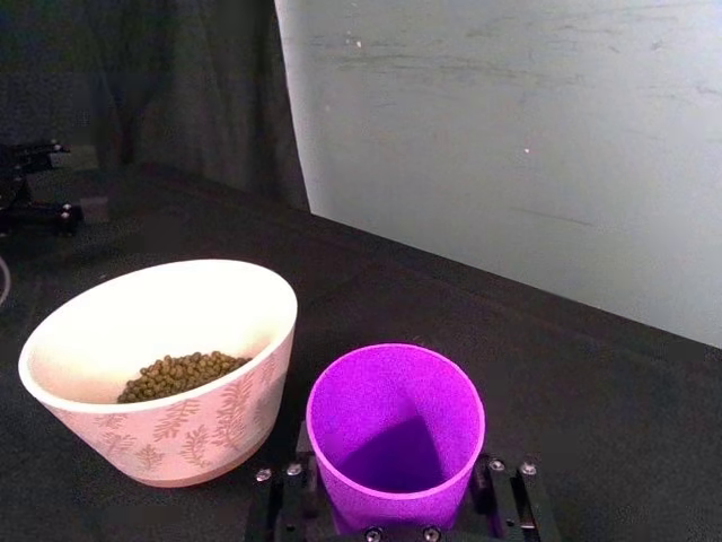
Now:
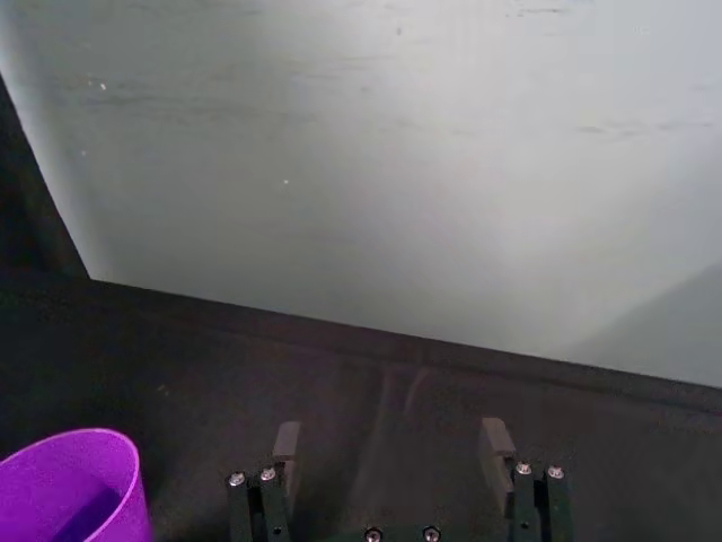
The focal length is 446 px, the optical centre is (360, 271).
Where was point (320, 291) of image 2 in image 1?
[537, 275]
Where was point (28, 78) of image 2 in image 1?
[296, 37]
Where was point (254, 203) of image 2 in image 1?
[484, 171]
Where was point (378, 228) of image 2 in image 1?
[628, 215]
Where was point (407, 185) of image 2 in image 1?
[684, 167]
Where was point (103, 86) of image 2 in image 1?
[359, 44]
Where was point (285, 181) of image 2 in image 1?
[526, 150]
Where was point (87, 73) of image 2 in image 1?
[347, 32]
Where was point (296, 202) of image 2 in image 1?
[532, 174]
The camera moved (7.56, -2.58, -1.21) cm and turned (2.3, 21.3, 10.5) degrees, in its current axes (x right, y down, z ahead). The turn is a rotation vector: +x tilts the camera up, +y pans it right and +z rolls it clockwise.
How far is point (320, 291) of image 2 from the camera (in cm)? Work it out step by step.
In image 1: (537, 275)
Lens distortion: small
With the camera's turn undone = (537, 275) rotated by (-2.3, -21.3, -10.5) degrees = (363, 277)
Disparity in x = 363 - 320 = 43 px
Pixels from centre = 363 - 360 = 3 px
Depth = (focal length * move right - pixels from centre * move ahead) / disparity = (446 * 7.56 - 3 * (-1.21)) / 43 = (3371.76 - (-3.63)) / 43 = 3375.39 / 43 = 78.5 cm
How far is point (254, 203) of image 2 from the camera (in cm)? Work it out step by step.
In image 1: (484, 171)
Lens distortion: small
With the camera's turn undone = (484, 171) rotated by (-2.3, -21.3, -10.5) degrees = (298, 187)
Disparity in x = 298 - 254 = 44 px
Pixels from centre = 298 - 360 = -62 px
Depth = (focal length * move right - pixels from centre * move ahead) / disparity = (446 * 7.56 - (-62) * (-1.21)) / 44 = (3371.76 - 75.02) / 44 = 3296.74 / 44 = 74.9 cm
